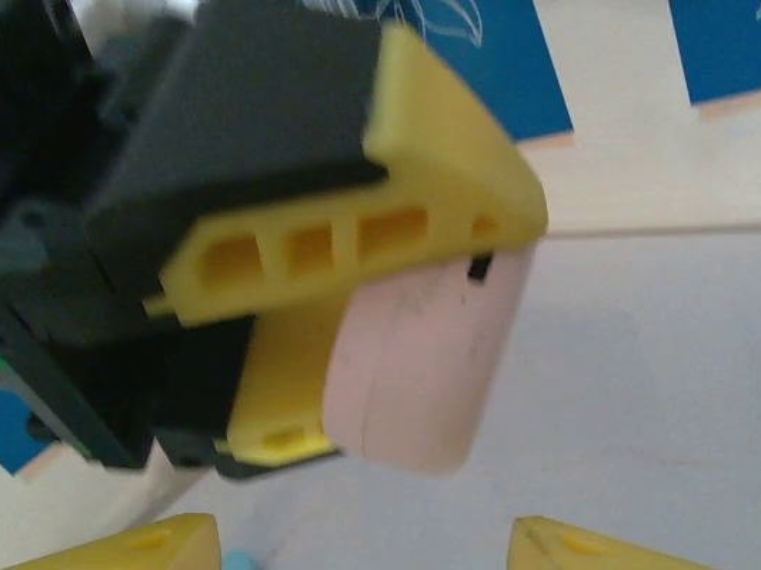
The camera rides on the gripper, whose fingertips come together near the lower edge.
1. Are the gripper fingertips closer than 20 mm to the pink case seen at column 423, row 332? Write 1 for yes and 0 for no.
0
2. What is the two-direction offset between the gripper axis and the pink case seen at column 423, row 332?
10 mm to the right, then 33 mm up
